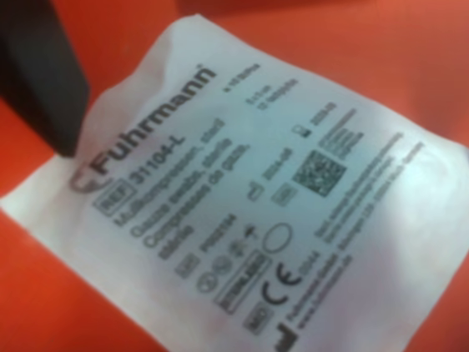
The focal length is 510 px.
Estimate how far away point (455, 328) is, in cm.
11.2
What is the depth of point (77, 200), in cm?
10.2
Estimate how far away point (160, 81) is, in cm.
12.0
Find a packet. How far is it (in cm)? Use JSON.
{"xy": [268, 218], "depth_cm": 9.8}
